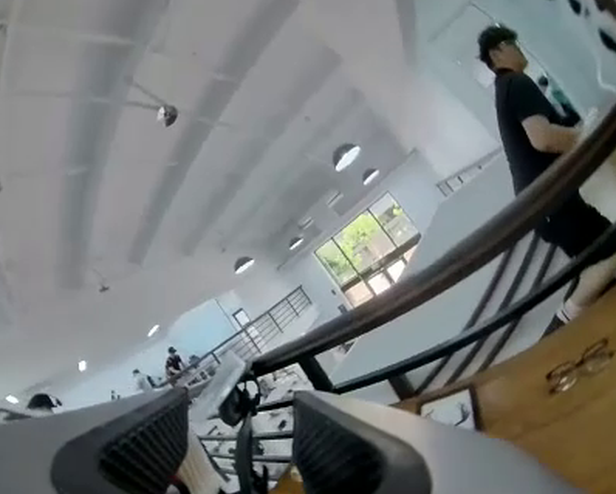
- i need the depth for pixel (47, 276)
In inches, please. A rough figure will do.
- 89 inches.
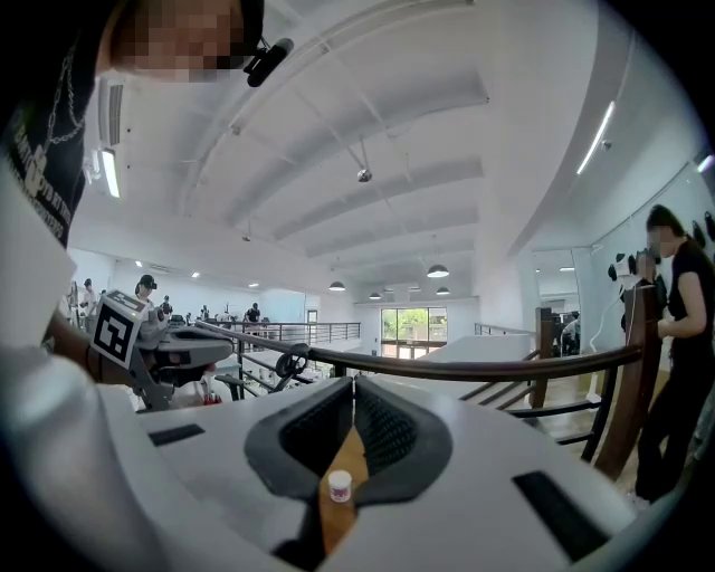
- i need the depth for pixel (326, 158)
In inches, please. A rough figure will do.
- 83 inches.
